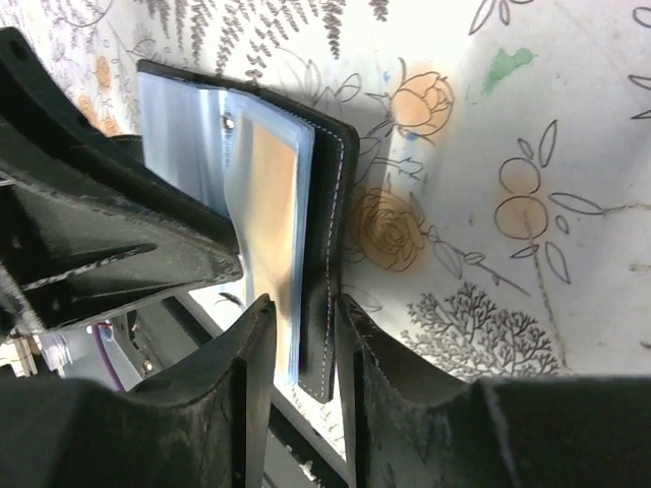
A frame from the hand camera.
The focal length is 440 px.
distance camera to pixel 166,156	209 millimeters.
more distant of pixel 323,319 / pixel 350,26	Pixel 323,319.
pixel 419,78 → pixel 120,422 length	107 millimeters.
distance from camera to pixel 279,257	157 millimeters.
